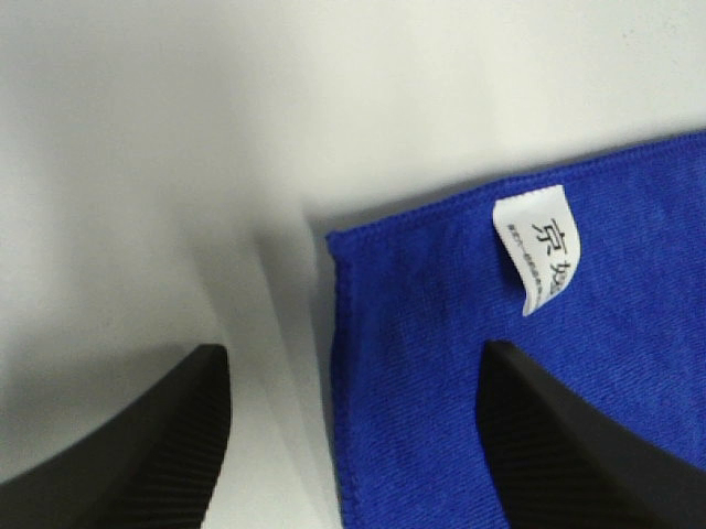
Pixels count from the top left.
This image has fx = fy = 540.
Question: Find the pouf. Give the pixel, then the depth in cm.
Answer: I can't see the pouf here.

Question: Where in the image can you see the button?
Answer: I can't find the button in this picture.

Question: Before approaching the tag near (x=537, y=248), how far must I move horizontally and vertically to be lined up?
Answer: Right 5.2 centimeters, then up 1.7 centimeters

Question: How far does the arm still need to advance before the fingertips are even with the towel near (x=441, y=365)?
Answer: 2.5 centimeters

